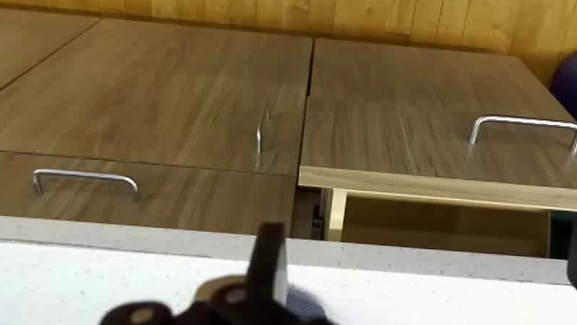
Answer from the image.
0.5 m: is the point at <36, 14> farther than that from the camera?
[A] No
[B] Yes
B
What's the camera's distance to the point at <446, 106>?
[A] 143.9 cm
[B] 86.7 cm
B
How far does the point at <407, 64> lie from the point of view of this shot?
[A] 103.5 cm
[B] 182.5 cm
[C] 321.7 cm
A
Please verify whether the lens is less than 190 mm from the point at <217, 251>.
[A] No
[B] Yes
A
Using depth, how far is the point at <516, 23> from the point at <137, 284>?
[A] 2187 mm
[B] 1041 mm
B
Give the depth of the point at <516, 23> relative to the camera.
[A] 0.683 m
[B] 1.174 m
B
